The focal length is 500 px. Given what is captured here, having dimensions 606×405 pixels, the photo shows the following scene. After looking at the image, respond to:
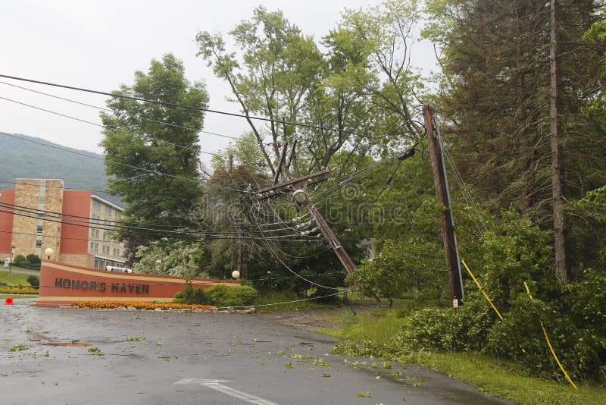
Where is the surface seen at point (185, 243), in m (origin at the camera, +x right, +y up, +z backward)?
(-8.94, -3.09, -38.34)

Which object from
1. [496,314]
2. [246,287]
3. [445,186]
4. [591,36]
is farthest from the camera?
[246,287]

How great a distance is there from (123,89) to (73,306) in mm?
20268

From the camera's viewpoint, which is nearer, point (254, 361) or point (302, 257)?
point (254, 361)

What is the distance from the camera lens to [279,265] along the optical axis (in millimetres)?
32719

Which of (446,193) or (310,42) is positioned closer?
(446,193)

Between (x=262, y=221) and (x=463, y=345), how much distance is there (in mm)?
20215

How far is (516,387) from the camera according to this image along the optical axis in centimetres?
929

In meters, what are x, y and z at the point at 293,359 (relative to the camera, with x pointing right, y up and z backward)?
(-0.23, -3.80, -12.19)

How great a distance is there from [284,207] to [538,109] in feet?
65.4

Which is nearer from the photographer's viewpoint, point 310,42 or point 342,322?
point 342,322

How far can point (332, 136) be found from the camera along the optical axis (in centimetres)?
4000

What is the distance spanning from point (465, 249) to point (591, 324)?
211 inches

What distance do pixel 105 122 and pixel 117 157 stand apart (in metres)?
3.77

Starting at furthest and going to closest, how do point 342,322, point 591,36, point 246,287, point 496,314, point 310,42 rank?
point 310,42 > point 246,287 > point 342,322 > point 496,314 > point 591,36

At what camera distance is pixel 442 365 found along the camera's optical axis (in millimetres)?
11594

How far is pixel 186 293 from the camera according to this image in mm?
28750

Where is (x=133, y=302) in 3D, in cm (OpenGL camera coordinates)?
(-921, -546, -2733)

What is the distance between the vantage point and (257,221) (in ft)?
105

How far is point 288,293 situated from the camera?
3222cm

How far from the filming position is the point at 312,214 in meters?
24.6

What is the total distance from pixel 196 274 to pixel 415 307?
20.6 m

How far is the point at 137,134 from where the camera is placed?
39.3 m
